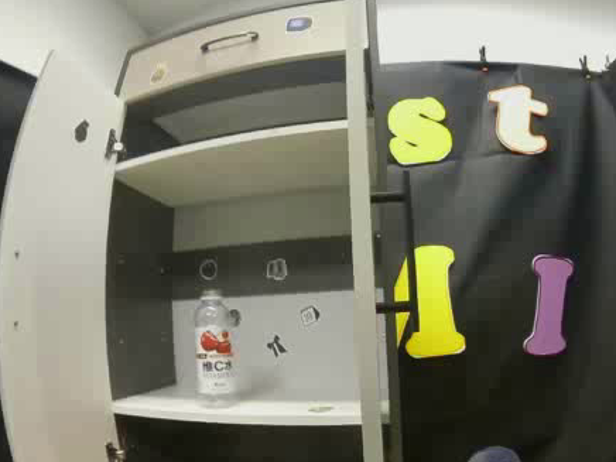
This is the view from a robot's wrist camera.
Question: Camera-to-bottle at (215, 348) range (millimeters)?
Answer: 600

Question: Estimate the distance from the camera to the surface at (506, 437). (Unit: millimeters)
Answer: 903

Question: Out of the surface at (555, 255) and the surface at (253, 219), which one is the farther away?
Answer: surface at (555, 255)

